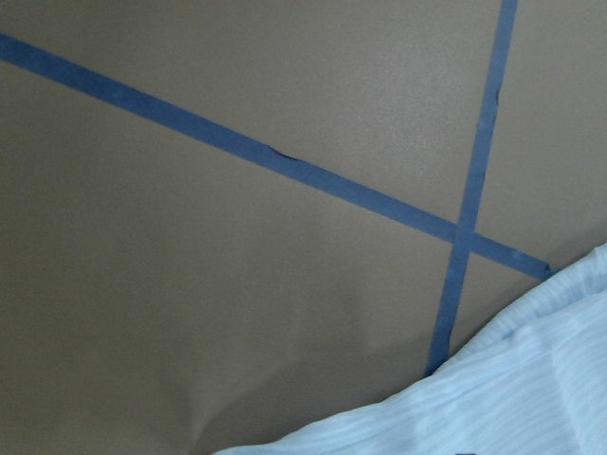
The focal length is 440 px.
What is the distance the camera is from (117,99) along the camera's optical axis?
0.17 metres

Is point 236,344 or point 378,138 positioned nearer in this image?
point 236,344

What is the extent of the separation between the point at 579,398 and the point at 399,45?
18.6cm

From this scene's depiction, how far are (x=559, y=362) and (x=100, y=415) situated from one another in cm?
19.2

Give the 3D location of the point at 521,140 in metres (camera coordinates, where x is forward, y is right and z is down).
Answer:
(0.228, 0.113, -0.046)

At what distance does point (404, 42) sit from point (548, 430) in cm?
19.1

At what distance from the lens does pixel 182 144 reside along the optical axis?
0.17m

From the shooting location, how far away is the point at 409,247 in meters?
0.20

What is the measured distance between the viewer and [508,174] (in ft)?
0.73

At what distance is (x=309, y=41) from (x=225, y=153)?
0.07 m

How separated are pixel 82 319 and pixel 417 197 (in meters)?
0.15

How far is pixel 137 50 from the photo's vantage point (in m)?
0.17

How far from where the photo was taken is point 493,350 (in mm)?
190

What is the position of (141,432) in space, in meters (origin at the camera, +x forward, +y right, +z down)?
(0.155, -0.057, 0.072)

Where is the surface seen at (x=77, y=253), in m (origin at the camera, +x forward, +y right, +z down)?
(0.158, -0.081, 0.008)

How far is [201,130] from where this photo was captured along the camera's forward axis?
0.18 meters

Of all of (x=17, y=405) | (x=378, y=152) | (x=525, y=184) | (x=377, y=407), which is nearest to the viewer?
(x=17, y=405)

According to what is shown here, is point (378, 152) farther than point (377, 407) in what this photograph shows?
Yes

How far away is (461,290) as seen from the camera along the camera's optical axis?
203 mm

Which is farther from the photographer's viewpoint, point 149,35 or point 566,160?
point 566,160

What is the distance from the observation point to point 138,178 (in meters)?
0.17

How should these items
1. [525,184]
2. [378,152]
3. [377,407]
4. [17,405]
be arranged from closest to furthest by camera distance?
[17,405]
[377,407]
[378,152]
[525,184]

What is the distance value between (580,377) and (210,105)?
0.20 metres
